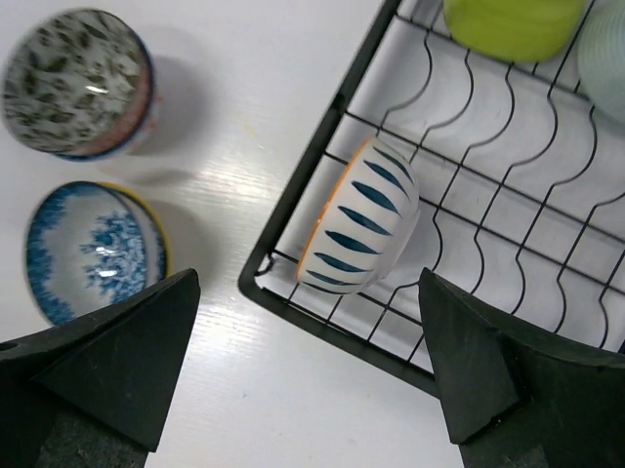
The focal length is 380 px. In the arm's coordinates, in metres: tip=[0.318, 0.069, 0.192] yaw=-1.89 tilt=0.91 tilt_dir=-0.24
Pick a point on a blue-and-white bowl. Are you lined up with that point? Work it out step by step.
Blue-and-white bowl: at (365, 224)
Where the gripper would land if it went straight down: (325, 268)
Error right in the image: about 0.023 m
Error up in the image: about 0.025 m
Image right, in the arm's axes = (cos(yaw), sin(yaw)) = (cos(-1.89), sin(-1.89)) = (-0.314, -0.949)
Image up, in the arm's axes = (-sin(yaw), cos(yaw)) = (0.949, -0.314)
Move = error right * image right + error up * image up = 0.023 * (-0.314, -0.949) + 0.025 * (0.949, -0.314) = (0.017, -0.030) m
Goal = tip + move = (0.318, 0.069) + (0.017, -0.030) = (0.335, 0.039) m
Length of the move = sqrt(0.017^2 + (-0.030)^2) = 0.034 m
Lined up (within 0.02 m)? 0.034 >= 0.02, so no
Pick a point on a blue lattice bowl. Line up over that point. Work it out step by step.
Blue lattice bowl: at (85, 244)
Where the gripper would land if it went straight down: (325, 268)
Error right in the image: about -0.213 m
Error up in the image: about 0.015 m
Image right, in the arm's axes = (cos(yaw), sin(yaw)) = (cos(-1.89), sin(-1.89)) = (-0.314, -0.949)
Image up, in the arm's axes = (-sin(yaw), cos(yaw)) = (0.949, -0.314)
Move = error right * image right + error up * image up = -0.213 * (-0.314, -0.949) + 0.015 * (0.949, -0.314) = (0.081, 0.197) m
Goal = tip + move = (0.318, 0.069) + (0.081, 0.197) = (0.399, 0.266) m
Length of the move = sqrt(0.081^2 + 0.197^2) = 0.213 m
Lined up to begin with (within 0.02 m)? 0.213 >= 0.02, so no
